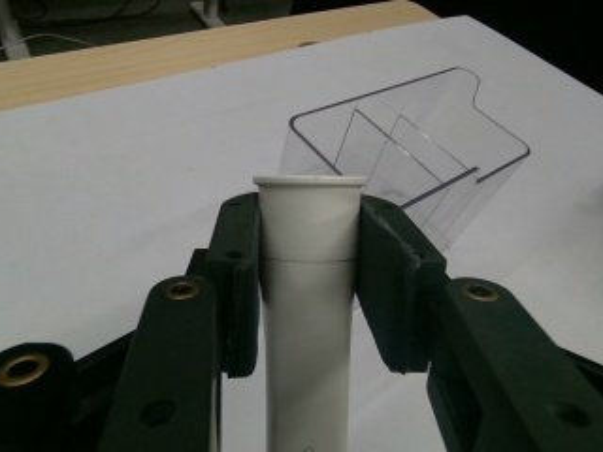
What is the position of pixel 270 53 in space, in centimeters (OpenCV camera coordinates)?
(-3.4, -18.7, 43.9)

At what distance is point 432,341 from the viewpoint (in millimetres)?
81

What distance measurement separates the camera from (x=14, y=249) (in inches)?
8.55

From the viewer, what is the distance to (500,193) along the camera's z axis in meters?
0.34

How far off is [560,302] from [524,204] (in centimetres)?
9.2

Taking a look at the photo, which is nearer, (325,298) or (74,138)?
(325,298)

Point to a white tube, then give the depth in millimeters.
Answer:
[308,283], 98 millimeters

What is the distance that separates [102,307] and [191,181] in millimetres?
104

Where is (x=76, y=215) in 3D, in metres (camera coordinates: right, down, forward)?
(-0.137, -0.006, 0.239)

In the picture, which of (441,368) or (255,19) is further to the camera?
(255,19)

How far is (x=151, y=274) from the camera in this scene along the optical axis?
8.91 inches

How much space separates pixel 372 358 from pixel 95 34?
66.08 inches

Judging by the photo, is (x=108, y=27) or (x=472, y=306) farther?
(x=108, y=27)

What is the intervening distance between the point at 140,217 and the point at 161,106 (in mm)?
114

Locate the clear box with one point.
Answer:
(447,159)

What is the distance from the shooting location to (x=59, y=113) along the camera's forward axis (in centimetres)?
29.0

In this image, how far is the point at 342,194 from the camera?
9.7 centimetres

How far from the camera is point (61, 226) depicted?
9.14 inches

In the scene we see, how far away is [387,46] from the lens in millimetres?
457
